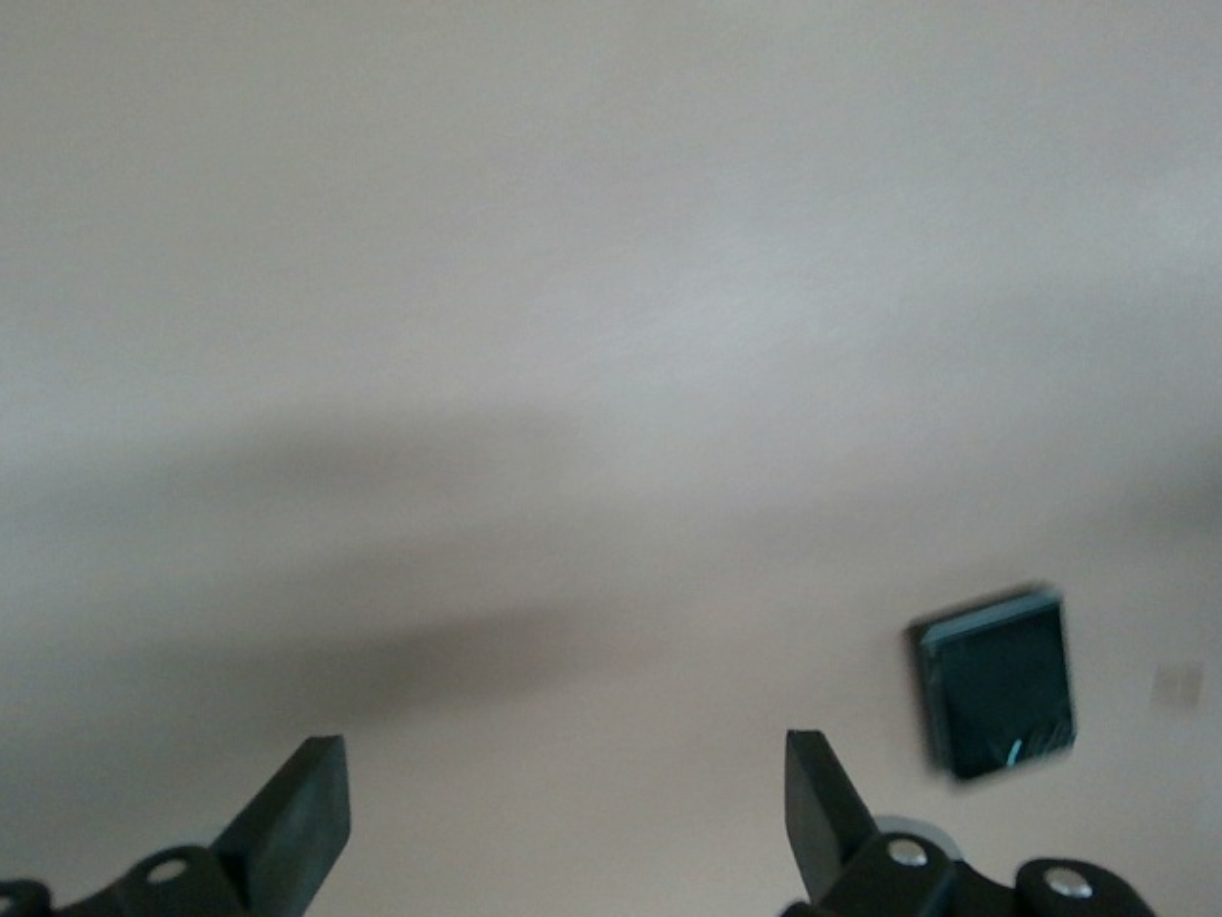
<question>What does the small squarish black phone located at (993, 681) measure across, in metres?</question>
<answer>Probably around 0.075 m.</answer>
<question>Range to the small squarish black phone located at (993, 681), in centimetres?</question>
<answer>Around 34.6 cm.</answer>
